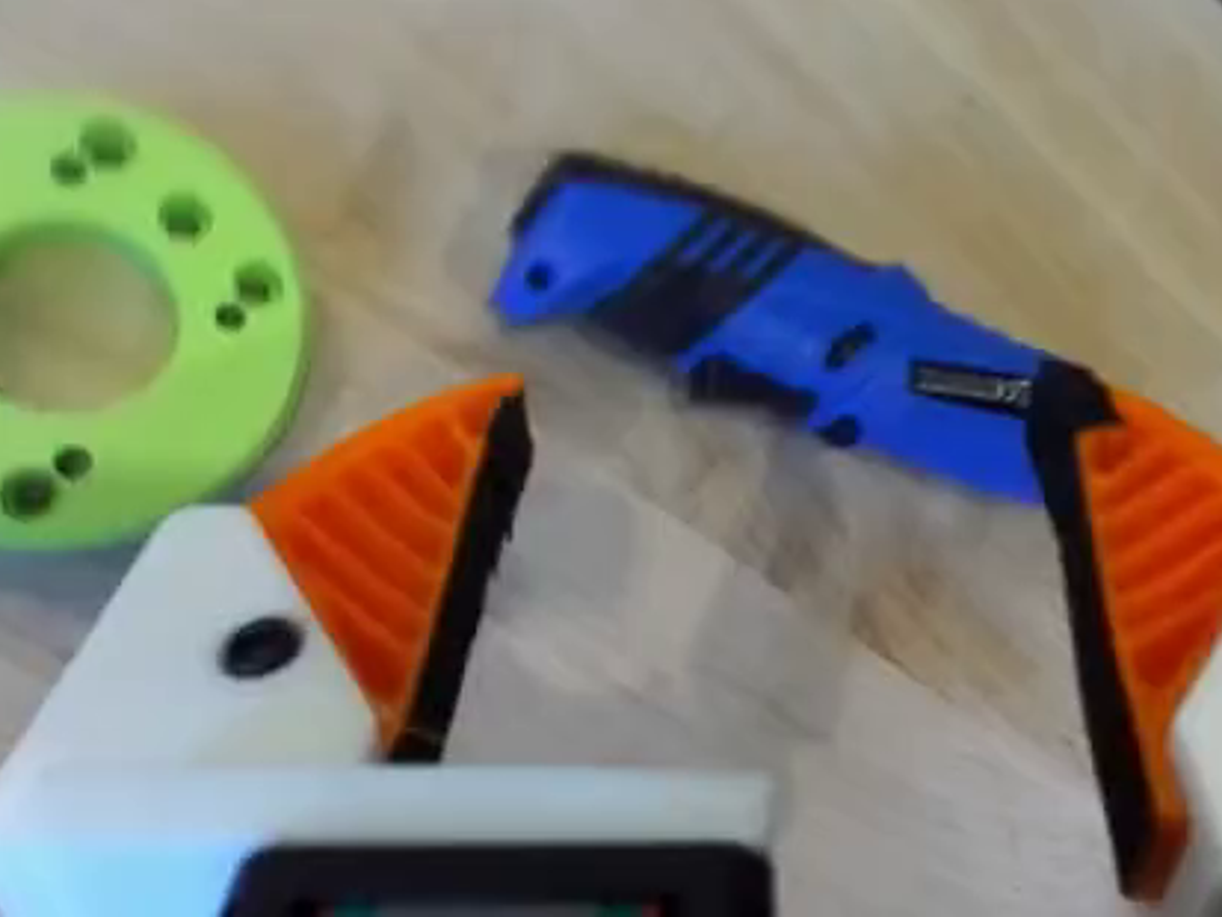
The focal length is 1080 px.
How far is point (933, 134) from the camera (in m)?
0.36
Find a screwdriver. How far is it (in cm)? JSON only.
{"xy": [797, 341], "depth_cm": 27.1}
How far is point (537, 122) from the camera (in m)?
0.28
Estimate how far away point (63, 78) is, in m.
0.23
